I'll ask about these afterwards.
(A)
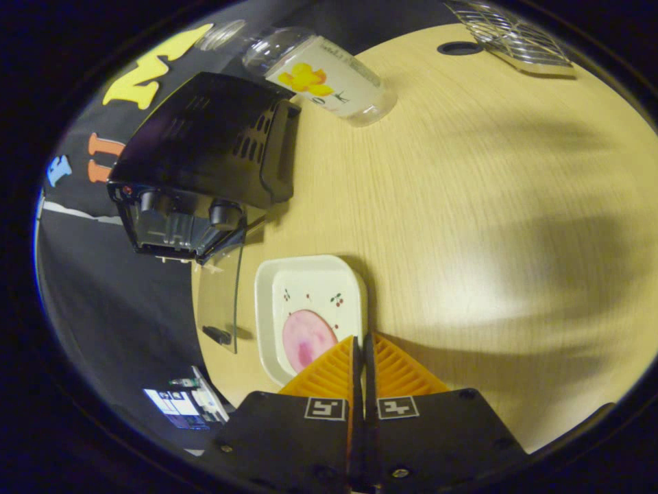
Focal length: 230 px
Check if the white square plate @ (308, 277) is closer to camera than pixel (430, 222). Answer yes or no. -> No
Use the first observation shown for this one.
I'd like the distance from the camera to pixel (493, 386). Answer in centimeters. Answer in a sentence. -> The depth is 7.1 cm.
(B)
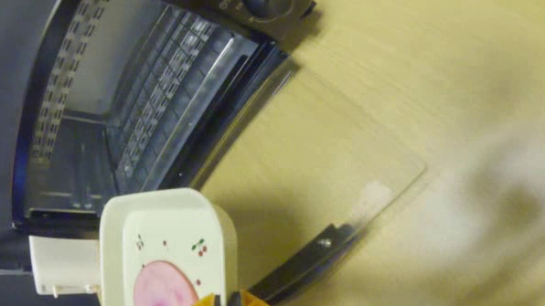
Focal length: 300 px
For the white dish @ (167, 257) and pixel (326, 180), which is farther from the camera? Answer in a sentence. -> Pixel (326, 180) lies farther out.
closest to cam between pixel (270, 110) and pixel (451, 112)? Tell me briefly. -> Pixel (451, 112), by the look of it.
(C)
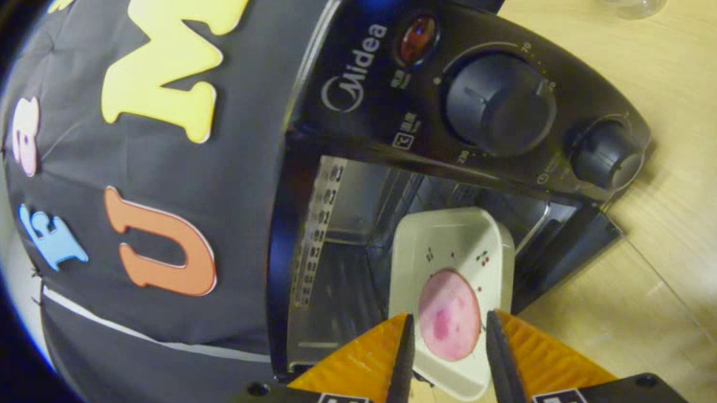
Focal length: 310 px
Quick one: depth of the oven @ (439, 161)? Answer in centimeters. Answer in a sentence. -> The depth is 10.1 cm.
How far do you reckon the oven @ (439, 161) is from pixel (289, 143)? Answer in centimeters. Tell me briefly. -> Looks like 5.0 cm.
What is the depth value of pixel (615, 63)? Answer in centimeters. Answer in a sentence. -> Its depth is about 15.1 cm.
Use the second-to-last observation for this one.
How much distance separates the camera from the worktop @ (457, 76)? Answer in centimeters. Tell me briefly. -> Depth: 17.2 cm.
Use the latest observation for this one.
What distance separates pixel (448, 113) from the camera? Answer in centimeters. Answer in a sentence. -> It's about 8.8 cm away.
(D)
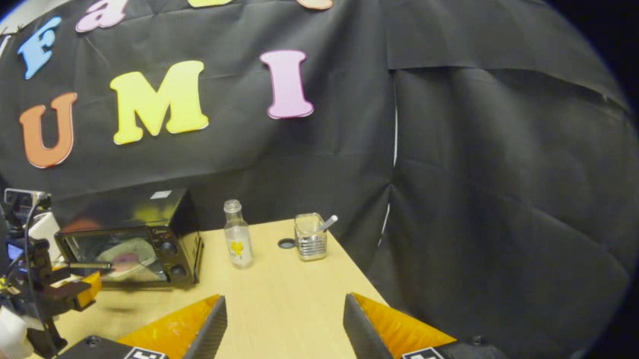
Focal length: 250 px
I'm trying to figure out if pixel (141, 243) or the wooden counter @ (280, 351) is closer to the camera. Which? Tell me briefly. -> The wooden counter @ (280, 351), by the look of it.
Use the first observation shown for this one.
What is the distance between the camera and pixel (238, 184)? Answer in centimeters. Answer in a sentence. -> It's 18.2 cm away.
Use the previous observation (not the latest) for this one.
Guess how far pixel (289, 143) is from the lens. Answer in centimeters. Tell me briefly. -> Estimated at 9.3 cm.
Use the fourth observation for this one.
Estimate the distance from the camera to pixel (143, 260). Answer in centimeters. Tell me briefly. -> 43.2 cm, roughly.
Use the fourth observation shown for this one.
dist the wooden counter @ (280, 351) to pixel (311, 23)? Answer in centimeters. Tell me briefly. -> Somewhere around 111.0 cm.
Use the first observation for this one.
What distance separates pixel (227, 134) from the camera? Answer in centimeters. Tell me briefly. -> Close to 17.9 cm.
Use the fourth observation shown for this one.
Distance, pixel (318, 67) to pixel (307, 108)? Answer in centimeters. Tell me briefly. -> Best guess: 19.2 cm.
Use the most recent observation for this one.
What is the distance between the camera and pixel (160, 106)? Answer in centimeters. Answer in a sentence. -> I'd estimate 65.8 cm.
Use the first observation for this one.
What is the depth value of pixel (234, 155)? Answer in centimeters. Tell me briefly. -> Looks like 18.2 cm.
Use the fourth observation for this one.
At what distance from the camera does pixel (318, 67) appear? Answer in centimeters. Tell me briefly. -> Depth: 81.1 cm.
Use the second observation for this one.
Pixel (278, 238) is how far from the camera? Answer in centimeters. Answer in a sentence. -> It's 26.0 cm away.
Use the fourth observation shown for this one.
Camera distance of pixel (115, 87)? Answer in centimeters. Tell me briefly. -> Roughly 56.5 cm.
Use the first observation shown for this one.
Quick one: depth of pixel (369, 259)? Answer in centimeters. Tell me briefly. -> About 15.1 cm.
